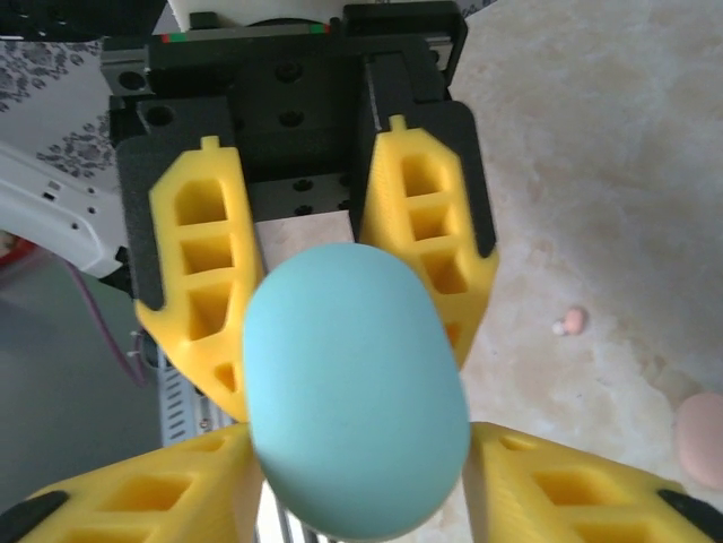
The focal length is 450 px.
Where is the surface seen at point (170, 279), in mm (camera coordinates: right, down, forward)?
(-40, 1, 93)

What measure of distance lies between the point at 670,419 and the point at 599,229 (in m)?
0.167

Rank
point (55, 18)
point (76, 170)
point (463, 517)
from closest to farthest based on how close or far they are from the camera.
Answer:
point (55, 18), point (463, 517), point (76, 170)

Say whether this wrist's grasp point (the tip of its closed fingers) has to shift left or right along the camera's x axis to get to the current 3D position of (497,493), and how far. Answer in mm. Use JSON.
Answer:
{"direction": "right", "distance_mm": 22}

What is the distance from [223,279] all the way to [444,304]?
0.050 meters

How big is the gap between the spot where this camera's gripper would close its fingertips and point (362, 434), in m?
0.020

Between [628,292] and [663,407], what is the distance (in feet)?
0.306

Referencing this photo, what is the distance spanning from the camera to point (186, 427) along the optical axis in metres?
0.449

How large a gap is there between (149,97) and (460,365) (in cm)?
10.3

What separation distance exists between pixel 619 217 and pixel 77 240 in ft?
1.500

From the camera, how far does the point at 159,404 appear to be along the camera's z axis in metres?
0.477

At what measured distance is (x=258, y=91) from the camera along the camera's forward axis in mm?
110

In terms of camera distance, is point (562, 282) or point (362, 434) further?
point (562, 282)

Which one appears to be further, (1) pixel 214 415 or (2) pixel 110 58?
(1) pixel 214 415

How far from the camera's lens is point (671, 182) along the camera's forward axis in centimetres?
39.4

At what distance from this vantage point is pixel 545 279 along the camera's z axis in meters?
0.393

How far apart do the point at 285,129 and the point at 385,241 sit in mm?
44

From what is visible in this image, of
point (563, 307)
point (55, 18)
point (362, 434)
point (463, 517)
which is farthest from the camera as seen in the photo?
point (563, 307)

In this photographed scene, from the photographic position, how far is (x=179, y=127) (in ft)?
0.323

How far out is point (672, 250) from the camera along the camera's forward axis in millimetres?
366

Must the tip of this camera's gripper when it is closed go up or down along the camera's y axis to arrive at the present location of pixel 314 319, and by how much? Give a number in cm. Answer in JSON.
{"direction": "up", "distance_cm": 2.7}

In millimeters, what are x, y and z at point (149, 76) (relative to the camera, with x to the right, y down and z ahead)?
(-49, -46, 101)

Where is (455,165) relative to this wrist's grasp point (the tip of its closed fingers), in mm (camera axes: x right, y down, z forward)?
(22, -62, 13)

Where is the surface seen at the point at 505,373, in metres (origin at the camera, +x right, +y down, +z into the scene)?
(0.119, 0.081, 0.367)

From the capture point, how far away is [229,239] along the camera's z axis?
0.319ft

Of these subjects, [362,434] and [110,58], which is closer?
[362,434]

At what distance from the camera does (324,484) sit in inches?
2.85
